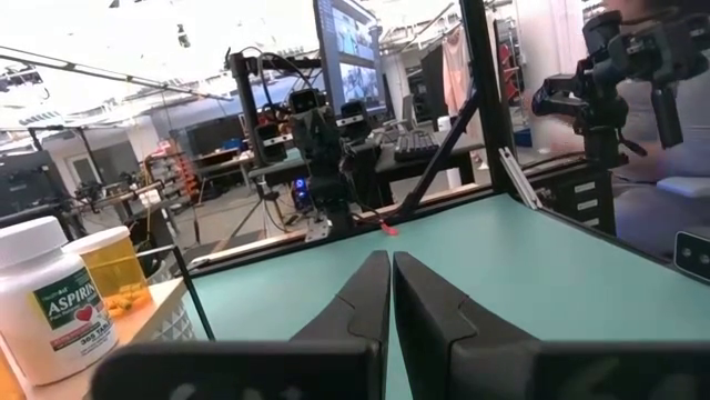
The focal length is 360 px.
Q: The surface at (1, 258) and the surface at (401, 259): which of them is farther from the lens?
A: the surface at (1, 258)
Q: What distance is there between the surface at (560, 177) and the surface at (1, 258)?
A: 88.0 cm
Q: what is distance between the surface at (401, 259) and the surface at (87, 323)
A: 24.9 cm
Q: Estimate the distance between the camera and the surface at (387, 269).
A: 8.9 cm
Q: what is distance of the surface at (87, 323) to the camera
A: 23.9 cm
